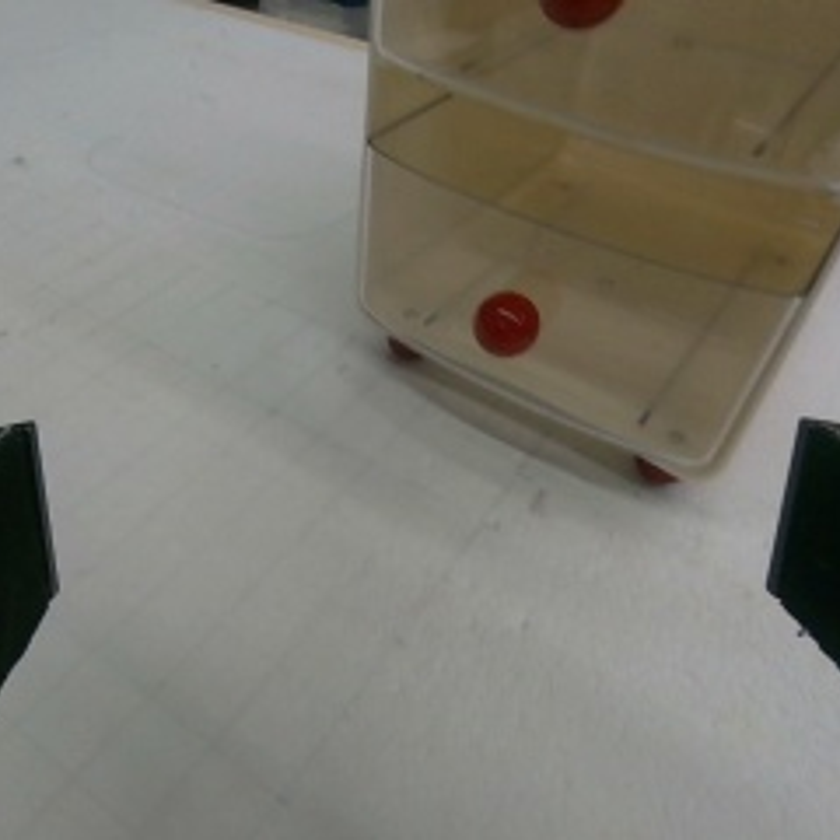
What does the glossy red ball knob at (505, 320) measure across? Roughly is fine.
15 millimetres
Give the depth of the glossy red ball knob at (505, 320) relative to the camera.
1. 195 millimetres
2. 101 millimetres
1
